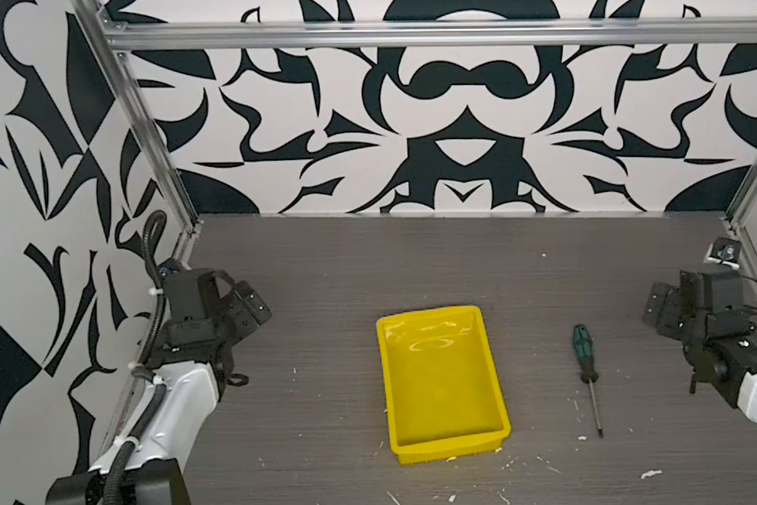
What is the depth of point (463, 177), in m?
1.207
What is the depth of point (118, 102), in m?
1.023
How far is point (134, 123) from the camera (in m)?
1.074
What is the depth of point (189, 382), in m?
0.585
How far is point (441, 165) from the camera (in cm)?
118.0
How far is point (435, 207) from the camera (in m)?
1.266
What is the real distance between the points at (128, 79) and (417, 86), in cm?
50.6
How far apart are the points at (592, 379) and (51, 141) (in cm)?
91.4
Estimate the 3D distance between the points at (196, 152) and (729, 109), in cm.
103.6
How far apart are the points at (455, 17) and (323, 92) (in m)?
0.276
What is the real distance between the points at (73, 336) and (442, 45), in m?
0.759
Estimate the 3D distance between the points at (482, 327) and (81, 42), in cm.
80.1
